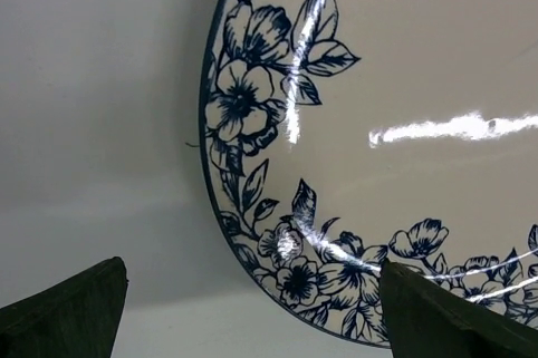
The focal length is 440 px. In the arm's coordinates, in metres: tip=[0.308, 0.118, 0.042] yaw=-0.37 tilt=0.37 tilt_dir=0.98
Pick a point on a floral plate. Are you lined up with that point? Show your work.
Floral plate: at (428, 93)
Spot straight below the gripper: (250, 245)
Gap right in the picture ≈ 0.070 m
Gap up in the picture ≈ 0.050 m
Picture right, in the arm's axes = (cos(yaw), sin(yaw)) = (cos(-0.37), sin(-0.37)) = (0.932, -0.362)
Picture up, in the arm's axes = (-sin(yaw), cos(yaw)) = (0.362, 0.932)
Move = gap right · picture right + gap up · picture up = 0.070 · (0.932, -0.362) + 0.050 · (0.362, 0.932) = (0.083, 0.021) m
New position = tip + move = (0.308, 0.118) + (0.083, 0.021) = (0.391, 0.139) m
Distance to move = √(0.083² + 0.021²) = 0.086 m
Lined up (within 0.02 m)? 0.086 ≥ 0.02, so no
